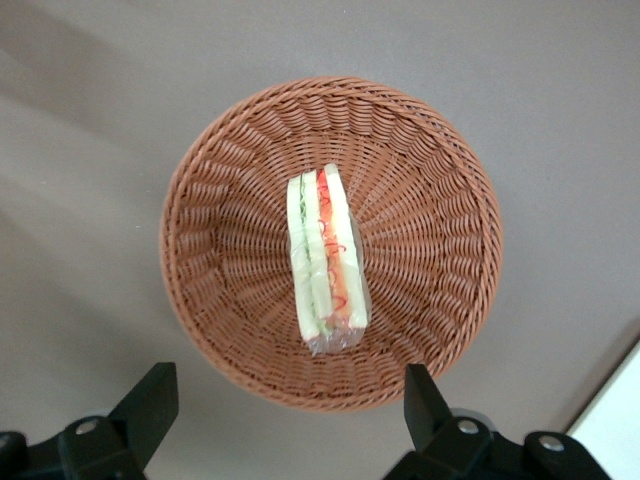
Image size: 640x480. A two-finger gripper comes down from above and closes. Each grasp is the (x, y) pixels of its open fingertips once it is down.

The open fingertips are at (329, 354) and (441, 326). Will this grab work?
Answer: No

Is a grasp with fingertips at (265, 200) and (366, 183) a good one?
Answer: No

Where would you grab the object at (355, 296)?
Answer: [[280, 292], [380, 267]]

